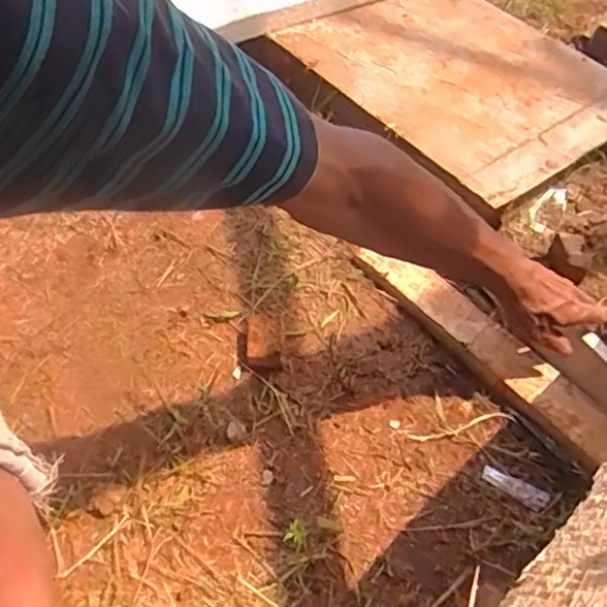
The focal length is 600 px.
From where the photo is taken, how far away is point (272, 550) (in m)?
0.558

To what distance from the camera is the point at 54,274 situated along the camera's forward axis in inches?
28.93

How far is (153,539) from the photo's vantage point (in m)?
0.551

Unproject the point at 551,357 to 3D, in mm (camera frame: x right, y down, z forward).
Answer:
(267, 59, 660)

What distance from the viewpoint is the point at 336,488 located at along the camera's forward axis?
592 mm

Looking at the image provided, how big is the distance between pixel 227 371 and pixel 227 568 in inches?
8.20

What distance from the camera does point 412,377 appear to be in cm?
67.5

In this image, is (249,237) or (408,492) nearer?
(408,492)

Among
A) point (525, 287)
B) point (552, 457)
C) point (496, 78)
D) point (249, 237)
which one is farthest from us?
point (496, 78)

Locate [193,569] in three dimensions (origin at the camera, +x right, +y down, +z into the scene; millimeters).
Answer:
(-101, 244, 541)

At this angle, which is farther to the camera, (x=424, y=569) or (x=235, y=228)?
(x=235, y=228)

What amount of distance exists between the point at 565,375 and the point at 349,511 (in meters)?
0.275

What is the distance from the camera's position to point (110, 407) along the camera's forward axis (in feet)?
2.055

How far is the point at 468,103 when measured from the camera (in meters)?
0.908

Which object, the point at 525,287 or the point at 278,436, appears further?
the point at 278,436

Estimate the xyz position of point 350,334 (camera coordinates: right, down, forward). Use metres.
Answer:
(0.055, 0.037, 0.711)

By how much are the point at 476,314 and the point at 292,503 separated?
309 millimetres

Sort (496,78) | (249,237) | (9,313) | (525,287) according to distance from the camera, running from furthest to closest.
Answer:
(496,78) → (249,237) → (9,313) → (525,287)

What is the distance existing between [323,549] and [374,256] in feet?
1.186

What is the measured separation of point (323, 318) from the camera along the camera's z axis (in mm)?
720

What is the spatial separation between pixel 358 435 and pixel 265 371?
124 millimetres

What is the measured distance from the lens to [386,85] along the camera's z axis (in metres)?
0.906

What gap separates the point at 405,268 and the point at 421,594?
37.3 centimetres
